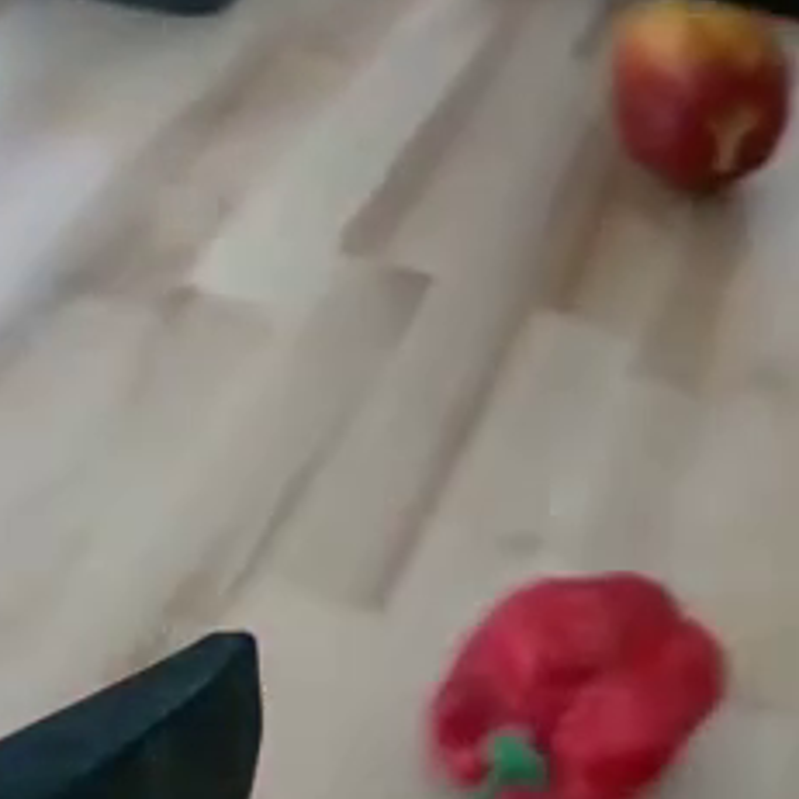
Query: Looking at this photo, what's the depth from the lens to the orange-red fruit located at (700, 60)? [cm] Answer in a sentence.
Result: From where the picture was taken, the orange-red fruit located at (700, 60) is about 46.0 centimetres away.
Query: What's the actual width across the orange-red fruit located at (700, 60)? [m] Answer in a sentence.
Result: The real-world width of the orange-red fruit located at (700, 60) is close to 0.073 metres.
